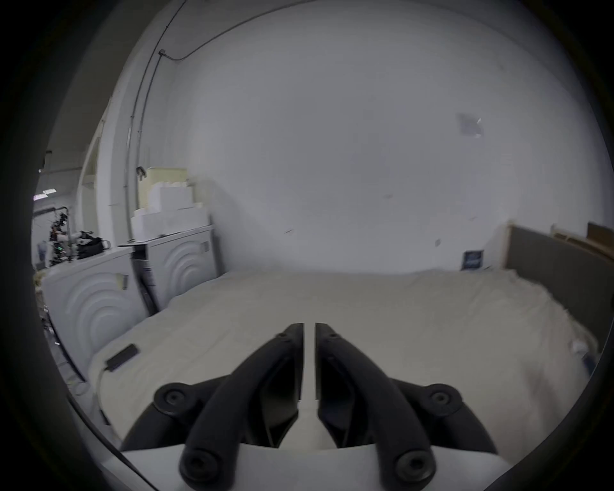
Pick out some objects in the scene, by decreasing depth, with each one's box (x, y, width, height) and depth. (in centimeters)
1. white washing machine: [126, 226, 92, 84], 85.3 cm
2. white foam box: [148, 182, 45, 30], 84.2 cm
3. white foam box: [131, 203, 79, 39], 77.5 cm

